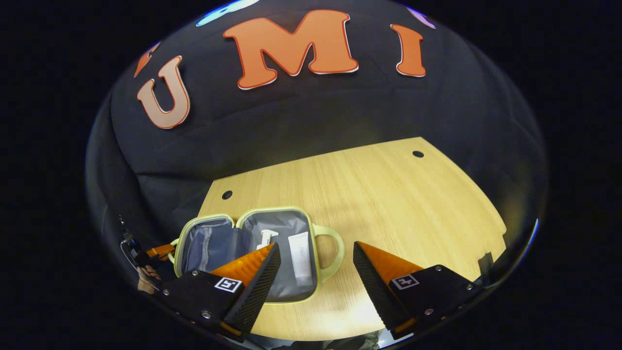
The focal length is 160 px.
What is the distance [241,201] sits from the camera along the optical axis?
557 millimetres

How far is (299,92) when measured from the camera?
41.0cm

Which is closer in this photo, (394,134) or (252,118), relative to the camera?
(252,118)

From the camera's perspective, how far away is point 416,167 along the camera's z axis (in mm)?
527

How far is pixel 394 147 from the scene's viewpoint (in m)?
0.656

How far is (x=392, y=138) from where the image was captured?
0.639 metres

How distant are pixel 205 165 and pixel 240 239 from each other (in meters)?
0.425

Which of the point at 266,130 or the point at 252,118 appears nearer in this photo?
the point at 252,118

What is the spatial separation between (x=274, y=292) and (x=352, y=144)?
0.654 metres

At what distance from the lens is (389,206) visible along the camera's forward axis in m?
0.431

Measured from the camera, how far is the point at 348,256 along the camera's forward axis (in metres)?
0.342

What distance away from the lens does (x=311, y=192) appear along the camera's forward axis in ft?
1.766

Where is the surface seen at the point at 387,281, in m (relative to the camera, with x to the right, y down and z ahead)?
(0.049, 0.074, 0.071)

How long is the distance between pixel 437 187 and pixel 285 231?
0.549 metres

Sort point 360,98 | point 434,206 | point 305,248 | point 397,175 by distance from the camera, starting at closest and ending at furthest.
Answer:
point 305,248 < point 434,206 < point 360,98 < point 397,175

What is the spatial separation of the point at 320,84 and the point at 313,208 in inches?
17.48

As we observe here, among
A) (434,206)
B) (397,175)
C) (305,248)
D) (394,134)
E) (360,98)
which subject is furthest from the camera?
(394,134)

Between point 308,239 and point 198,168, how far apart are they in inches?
23.10

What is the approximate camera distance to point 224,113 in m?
0.407

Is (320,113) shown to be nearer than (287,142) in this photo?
Yes

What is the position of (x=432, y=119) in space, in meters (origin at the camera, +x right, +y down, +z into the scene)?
(0.610, -0.344, 0.552)

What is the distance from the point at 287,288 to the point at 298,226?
0.626 feet

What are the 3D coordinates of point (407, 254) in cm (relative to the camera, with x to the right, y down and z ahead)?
(24.6, 21.8, 29.9)
